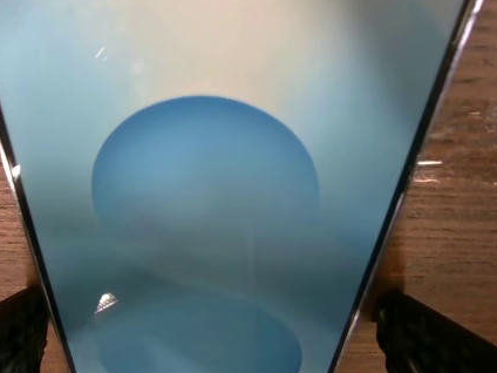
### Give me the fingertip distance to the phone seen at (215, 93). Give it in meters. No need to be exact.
0.06 meters

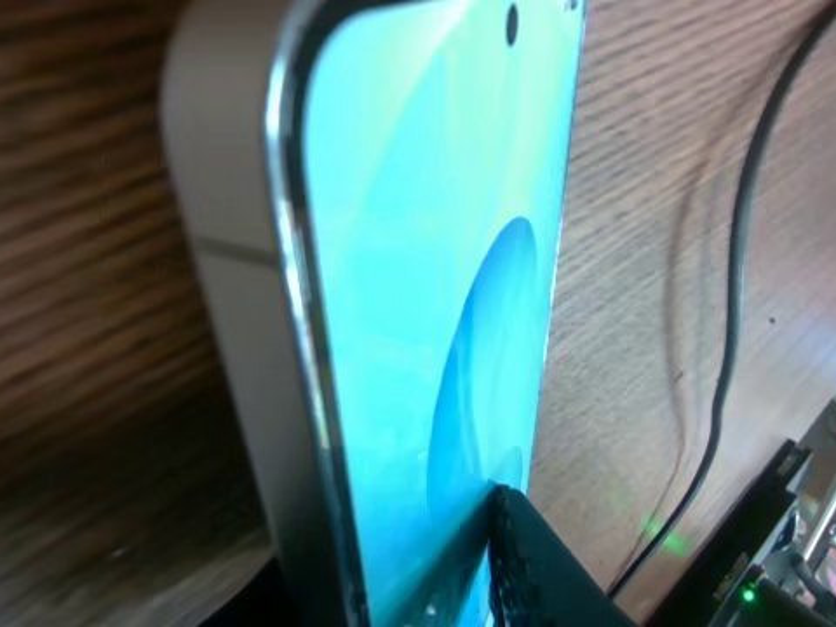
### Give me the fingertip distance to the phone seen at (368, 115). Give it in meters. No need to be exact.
0.07 meters

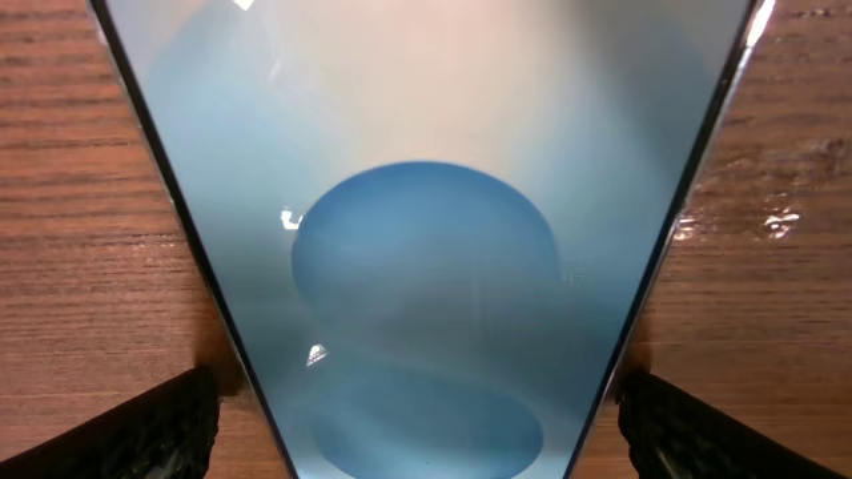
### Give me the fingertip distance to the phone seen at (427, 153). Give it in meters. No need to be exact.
0.06 meters

